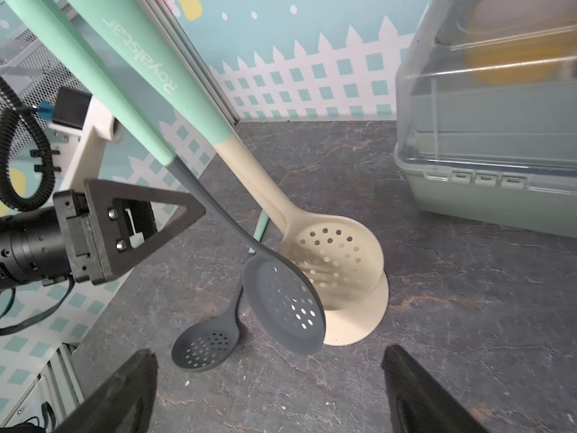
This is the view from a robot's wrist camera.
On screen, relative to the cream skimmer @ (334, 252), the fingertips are lower.
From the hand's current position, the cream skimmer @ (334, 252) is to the right.
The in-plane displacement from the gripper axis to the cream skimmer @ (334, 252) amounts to 6.4 cm to the right and 6.1 cm down.
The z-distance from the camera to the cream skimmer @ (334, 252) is 27.0 cm.
